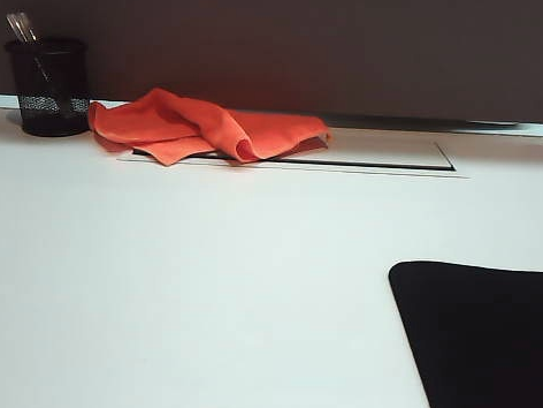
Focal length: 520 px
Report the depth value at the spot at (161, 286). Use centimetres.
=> 38.5 cm.
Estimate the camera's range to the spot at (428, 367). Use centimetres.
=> 31.7 cm from the camera.
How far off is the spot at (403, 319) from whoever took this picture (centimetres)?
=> Approximately 35.8 cm.
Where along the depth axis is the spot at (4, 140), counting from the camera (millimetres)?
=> 634 mm.
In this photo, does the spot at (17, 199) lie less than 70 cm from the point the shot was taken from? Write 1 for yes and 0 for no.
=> 1
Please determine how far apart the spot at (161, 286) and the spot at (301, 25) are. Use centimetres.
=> It's about 40.9 cm.
